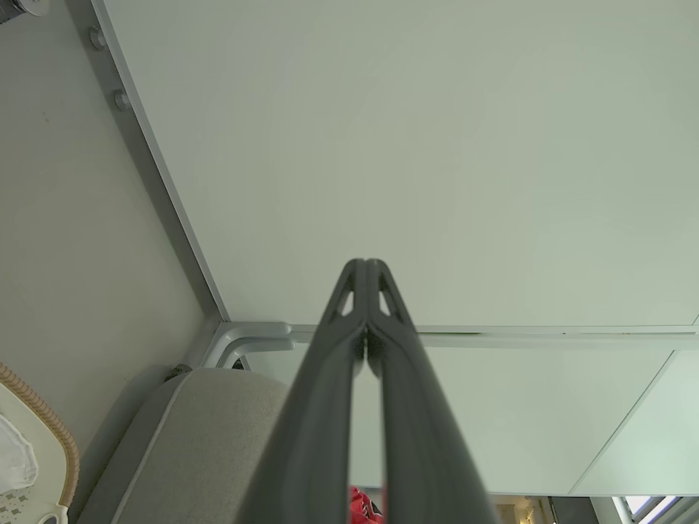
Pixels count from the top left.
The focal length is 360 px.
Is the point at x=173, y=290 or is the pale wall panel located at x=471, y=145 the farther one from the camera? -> the point at x=173, y=290
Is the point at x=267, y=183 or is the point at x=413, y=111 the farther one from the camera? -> the point at x=267, y=183
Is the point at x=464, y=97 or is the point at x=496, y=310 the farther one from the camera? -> the point at x=496, y=310
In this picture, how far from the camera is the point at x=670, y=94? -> 18 in
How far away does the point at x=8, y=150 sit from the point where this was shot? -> 17 in
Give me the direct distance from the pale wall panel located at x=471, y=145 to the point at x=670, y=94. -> 11 in
